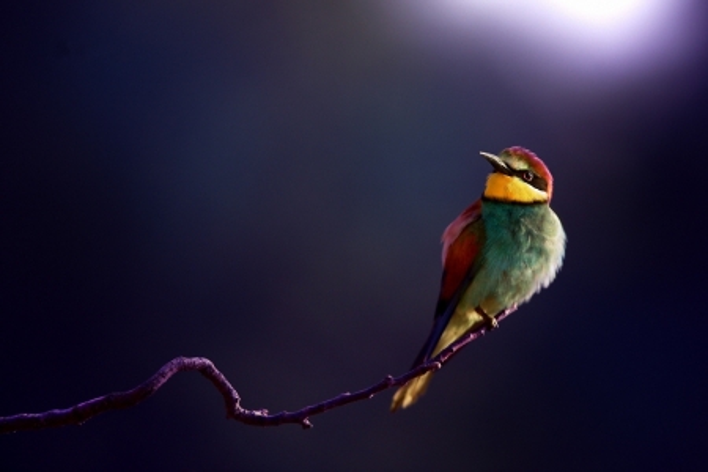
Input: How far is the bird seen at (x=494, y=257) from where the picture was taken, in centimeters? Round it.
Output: 77
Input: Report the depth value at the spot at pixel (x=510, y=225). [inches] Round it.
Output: 30
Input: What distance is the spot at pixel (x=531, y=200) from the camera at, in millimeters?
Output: 768
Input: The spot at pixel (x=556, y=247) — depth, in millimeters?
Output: 781
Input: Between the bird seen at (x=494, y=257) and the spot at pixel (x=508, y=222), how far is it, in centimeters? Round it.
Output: 3
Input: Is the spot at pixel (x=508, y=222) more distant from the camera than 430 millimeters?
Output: yes
